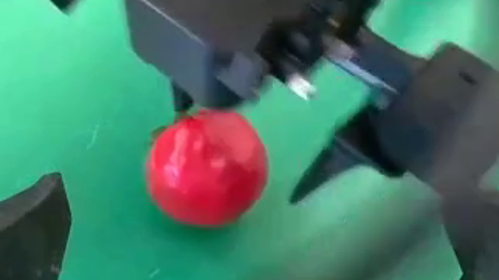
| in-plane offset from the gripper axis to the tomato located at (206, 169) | left by 15 mm, down by 61 mm |
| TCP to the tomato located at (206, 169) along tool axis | 137 mm |
